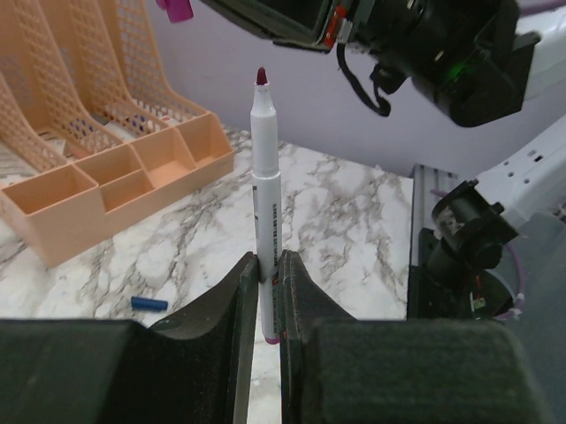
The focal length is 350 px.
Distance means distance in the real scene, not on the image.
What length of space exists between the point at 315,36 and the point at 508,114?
18.8cm

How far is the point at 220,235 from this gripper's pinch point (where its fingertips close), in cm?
36.9

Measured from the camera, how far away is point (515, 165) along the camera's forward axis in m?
0.390

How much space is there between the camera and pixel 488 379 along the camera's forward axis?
3.1 cm

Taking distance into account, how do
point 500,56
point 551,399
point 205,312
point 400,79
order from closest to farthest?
point 205,312
point 500,56
point 400,79
point 551,399

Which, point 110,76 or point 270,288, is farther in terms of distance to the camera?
point 110,76

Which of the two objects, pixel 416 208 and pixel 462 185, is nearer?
pixel 462 185

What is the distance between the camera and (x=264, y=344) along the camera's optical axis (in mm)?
391

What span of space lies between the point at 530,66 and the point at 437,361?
30.6 cm

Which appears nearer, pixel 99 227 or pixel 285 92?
pixel 99 227

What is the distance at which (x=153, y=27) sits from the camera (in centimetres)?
70.7

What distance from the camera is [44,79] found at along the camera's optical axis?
563mm

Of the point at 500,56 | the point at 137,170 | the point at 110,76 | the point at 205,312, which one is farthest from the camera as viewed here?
the point at 110,76

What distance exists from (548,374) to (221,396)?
0.498 metres

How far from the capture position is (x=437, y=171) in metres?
0.730

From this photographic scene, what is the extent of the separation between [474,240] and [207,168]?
0.401 m

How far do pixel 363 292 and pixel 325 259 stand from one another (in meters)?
0.072

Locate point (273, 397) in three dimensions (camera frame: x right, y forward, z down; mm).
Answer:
(-13, 350, 184)

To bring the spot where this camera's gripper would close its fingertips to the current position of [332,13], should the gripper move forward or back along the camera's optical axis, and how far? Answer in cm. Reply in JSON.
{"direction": "forward", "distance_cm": 1.9}

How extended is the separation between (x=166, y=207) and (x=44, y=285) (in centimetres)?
19.1

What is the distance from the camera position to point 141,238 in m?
0.481

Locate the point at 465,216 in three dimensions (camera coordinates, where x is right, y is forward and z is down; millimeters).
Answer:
(211, 406, 0)

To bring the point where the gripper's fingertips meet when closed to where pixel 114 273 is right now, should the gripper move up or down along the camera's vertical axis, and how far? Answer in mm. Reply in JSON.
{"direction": "down", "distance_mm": 53}

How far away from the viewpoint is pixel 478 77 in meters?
0.238

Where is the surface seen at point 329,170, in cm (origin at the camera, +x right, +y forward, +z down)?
(8.5, 68.3, -9.2)

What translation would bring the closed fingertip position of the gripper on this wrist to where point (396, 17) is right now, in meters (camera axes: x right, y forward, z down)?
(0.073, 0.057, -0.138)

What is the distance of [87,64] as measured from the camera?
619 mm
